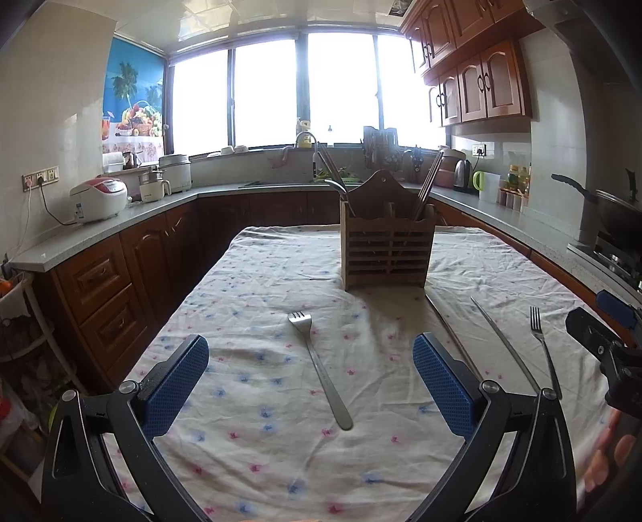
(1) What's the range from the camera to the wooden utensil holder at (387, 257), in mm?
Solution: Around 368 mm.
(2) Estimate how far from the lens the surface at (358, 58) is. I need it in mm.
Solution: Its depth is about 1592 mm.
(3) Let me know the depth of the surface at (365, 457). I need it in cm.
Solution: It's about 14.4 cm away.
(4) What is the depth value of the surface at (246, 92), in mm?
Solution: Close to 1794 mm.
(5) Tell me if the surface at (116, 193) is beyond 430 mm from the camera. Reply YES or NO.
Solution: YES
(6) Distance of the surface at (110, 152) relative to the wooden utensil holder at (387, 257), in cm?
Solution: Looks like 184.2 cm.
